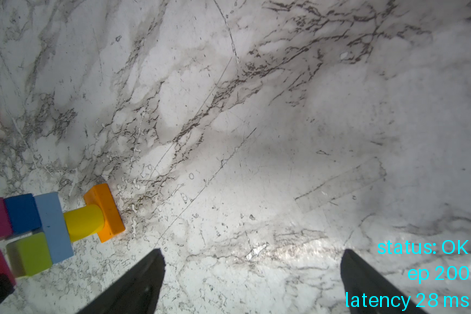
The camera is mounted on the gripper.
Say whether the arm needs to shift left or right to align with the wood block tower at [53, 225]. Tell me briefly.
Confirmed: left.

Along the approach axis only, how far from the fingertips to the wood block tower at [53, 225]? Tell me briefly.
63 millimeters forward.

